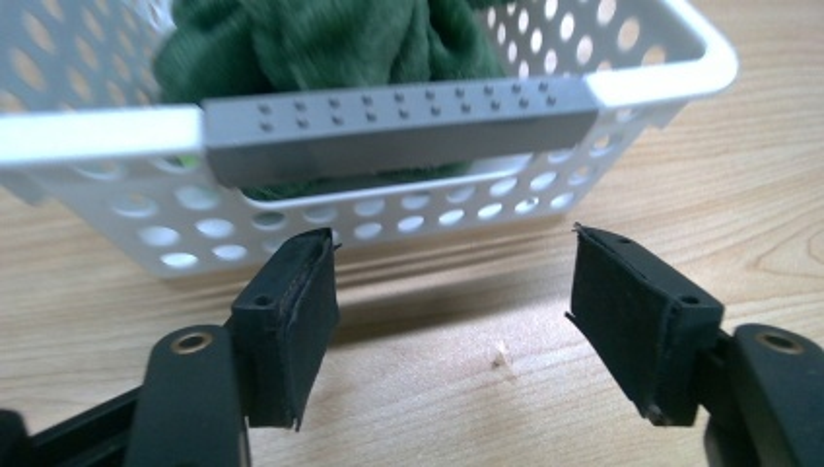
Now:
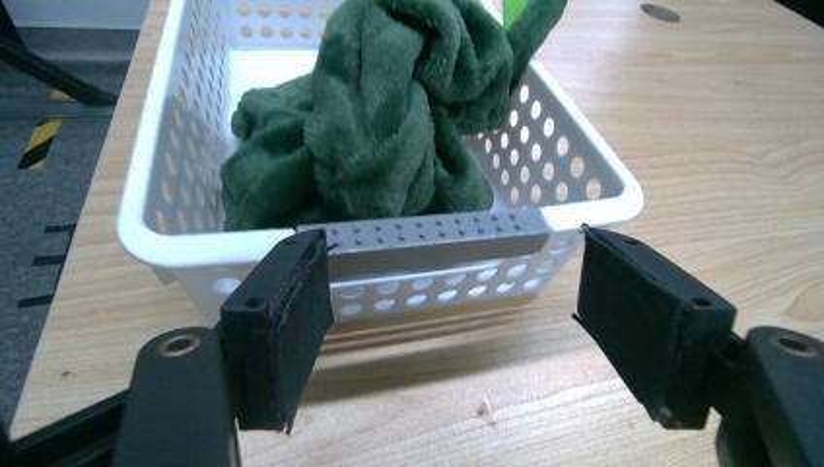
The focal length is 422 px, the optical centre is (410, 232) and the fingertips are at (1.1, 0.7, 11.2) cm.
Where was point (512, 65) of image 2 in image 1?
out of view
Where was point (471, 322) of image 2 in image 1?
[482, 251]
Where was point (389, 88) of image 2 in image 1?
out of view
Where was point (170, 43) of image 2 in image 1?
out of view
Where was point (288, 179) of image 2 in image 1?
[225, 62]
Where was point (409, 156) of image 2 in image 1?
[387, 9]
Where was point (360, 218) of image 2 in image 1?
[308, 90]
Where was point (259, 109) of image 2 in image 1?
out of view
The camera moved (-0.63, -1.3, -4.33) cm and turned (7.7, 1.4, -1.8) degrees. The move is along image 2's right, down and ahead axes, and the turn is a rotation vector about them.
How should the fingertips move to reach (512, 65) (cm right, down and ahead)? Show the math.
Match in image 1: out of view, so can't triangulate
Depth ≈ 19.2 cm
Right of the camera = (x - centre x) · depth / focal length = (512 - 410) · 19.2 / 422 = 4.6 cm
Down from the camera = (y - centre y) · depth / focal length = (65 - 232) · 19.2 / 422 = -7.6 cm
From the fingertips = (right, down, depth) - fingertips = (4.6, -7.6, 19.2) - (1.1, 0.7, 11.2) = (3.5, -8.3, 8.0) cm
If I closed now, would that point be between the fingertips? no
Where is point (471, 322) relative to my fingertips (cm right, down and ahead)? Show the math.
Match in image 1: (482, 251)
Lens distortion: small, but the point shifts too little to triangulate reliably
Depth ≈ 19.4 cm
Right of the camera = (x - centre x) · depth / focal length = (471 - 410) · 19.4 / 422 = 2.8 cm
Down from the camera = (y - centre y) · depth / focal length = (322 - 232) · 19.4 / 422 = 4.1 cm
From the fingertips = (right, down, depth) - fingertips = (2.8, 4.1, 19.4) - (1.1, 0.7, 11.2) = (1.7, 3.4, 8.2) cm
If I closed now, would that point be between the fingertips? no
